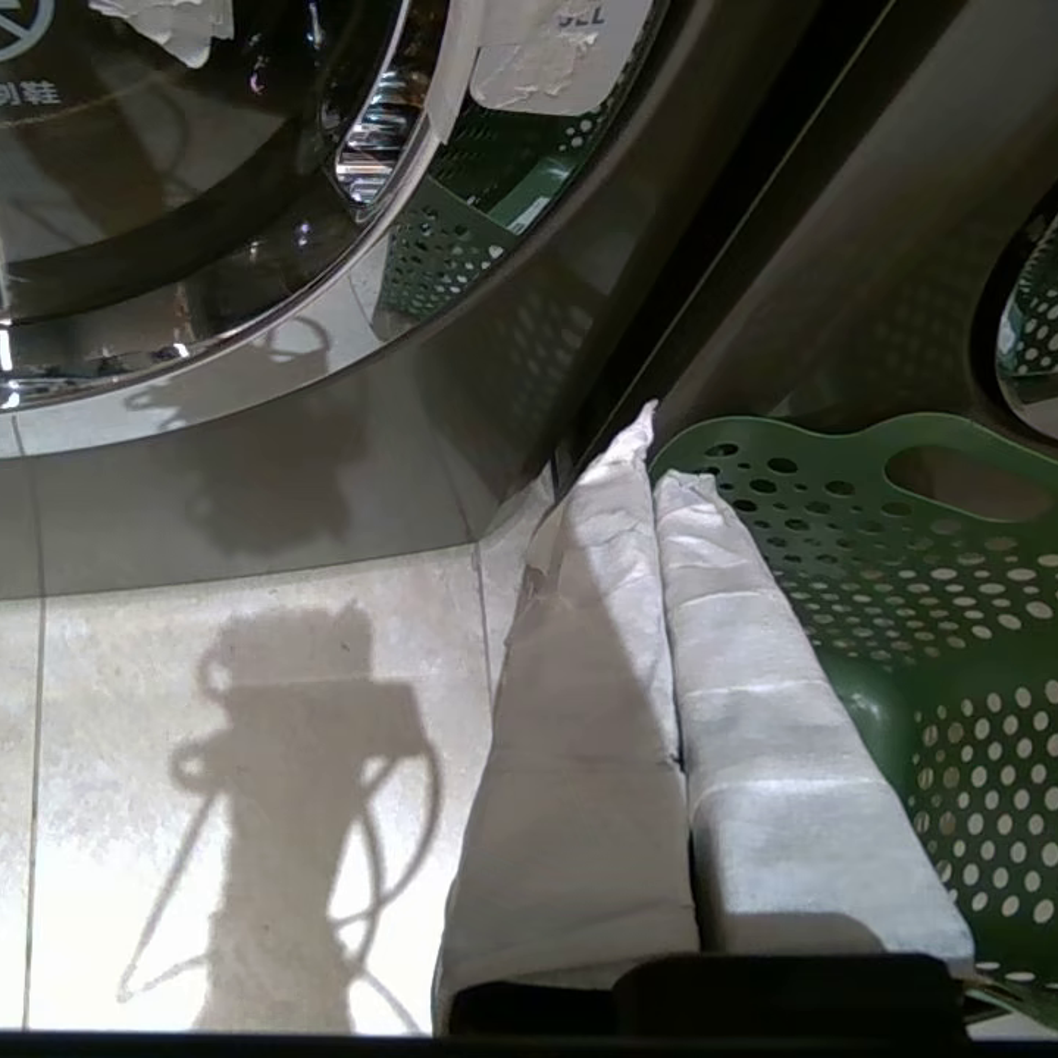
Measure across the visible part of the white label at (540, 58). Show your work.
Real size ≈ 4.9 cm
Edges: (478, 58), (628, 58)
Size in pixels = 628 - 478 = 150 px
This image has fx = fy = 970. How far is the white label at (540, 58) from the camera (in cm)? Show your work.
Distance from the camera = focal length × real size / size in pixels = 970 × 4.9 / 150 = 31.7 cm
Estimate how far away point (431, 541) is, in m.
0.784
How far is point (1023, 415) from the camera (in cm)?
57.7
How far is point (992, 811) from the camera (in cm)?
70.2
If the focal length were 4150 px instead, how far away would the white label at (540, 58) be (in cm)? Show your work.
Distance from the camera = focal length × real size / size in pixels = 4150 × 4.9 / 150 = 135.6 cm
